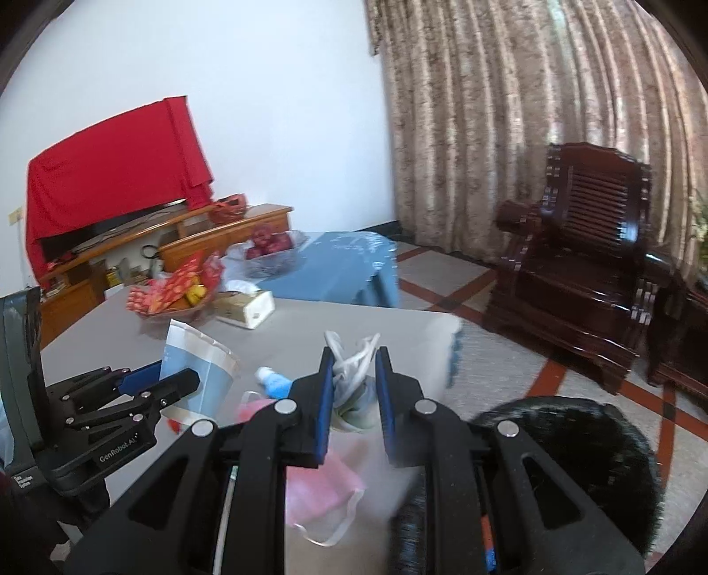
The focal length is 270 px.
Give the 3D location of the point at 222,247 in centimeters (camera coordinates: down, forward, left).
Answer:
(-23.7, 137.5, 74.1)

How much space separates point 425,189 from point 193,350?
2303 mm

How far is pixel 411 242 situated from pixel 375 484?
2.410 metres

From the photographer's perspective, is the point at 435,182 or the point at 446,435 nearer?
the point at 446,435

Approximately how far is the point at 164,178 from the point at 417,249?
2.034m

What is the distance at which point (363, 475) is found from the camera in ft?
0.838

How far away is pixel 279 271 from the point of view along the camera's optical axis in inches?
30.74

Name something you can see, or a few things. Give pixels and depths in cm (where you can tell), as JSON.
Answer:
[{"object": "pink face mask", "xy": [319, 491], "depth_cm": 22.8}, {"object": "black-lined round bin", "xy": [575, 447]}]

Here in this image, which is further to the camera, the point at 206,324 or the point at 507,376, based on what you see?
the point at 507,376

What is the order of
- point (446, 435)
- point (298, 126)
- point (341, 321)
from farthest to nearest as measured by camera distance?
point (298, 126)
point (341, 321)
point (446, 435)

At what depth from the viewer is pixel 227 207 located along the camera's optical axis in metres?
1.360

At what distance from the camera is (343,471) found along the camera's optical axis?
0.249 metres

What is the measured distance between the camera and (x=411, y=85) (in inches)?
73.43

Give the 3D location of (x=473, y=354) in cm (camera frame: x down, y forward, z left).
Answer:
(28.6, 110.1, -52.3)

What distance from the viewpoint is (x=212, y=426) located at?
0.066 metres

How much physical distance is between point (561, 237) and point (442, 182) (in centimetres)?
110.7

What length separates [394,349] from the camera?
455 mm

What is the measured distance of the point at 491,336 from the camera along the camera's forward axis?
1.192m
